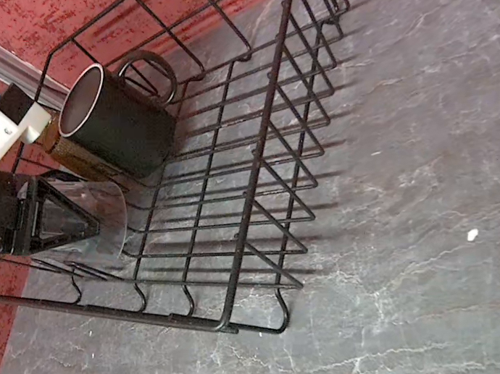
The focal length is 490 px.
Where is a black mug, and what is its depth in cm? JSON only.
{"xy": [116, 120], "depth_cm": 49.8}
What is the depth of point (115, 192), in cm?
52.5
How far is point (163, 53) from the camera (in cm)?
68.9
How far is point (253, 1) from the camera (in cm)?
56.6
